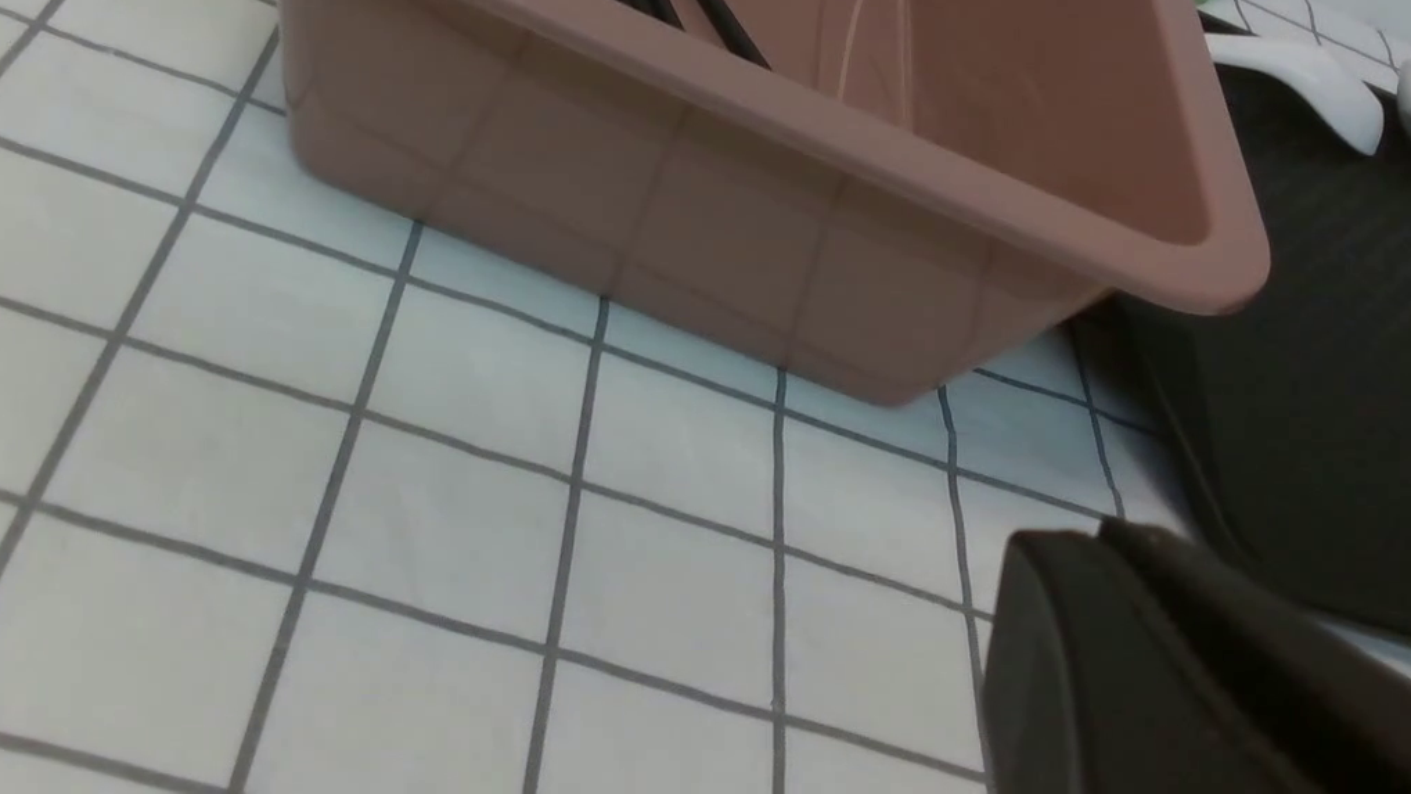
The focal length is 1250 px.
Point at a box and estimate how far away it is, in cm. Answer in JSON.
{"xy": [687, 142], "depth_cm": 24.6}
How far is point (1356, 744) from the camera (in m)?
0.084
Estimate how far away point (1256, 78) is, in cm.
52.6
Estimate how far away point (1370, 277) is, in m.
0.445
